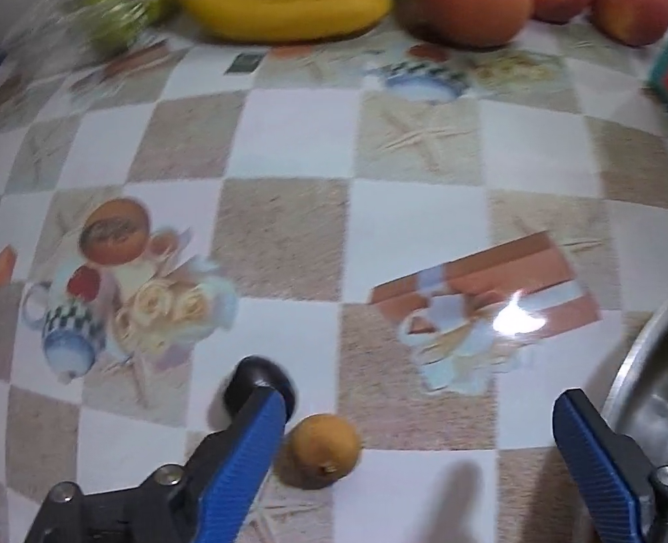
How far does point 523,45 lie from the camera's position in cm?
23.0

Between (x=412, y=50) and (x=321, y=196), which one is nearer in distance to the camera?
(x=321, y=196)

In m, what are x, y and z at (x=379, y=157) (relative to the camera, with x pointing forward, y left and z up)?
(0.200, -0.022, 0.057)

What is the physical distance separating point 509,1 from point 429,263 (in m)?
0.168

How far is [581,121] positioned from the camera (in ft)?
0.654

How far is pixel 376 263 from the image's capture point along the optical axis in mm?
181

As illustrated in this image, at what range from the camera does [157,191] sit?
209 mm

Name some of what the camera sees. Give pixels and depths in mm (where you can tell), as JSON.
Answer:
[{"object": "bowl", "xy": [642, 351], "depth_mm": 122}, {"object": "dark round fruit", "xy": [262, 377]}, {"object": "small brown longan", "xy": [323, 451], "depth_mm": 135}]

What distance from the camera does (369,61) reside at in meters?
0.228

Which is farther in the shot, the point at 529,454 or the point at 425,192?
the point at 425,192

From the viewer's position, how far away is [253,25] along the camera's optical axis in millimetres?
230

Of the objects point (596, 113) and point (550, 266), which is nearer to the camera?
point (550, 266)

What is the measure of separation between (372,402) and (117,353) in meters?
0.126

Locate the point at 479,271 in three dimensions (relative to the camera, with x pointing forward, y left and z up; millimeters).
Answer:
(174, -64, 0)

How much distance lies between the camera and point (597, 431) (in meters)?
0.077

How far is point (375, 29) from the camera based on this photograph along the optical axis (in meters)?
0.246

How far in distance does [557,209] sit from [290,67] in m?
0.178

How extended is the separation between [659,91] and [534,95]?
115 mm
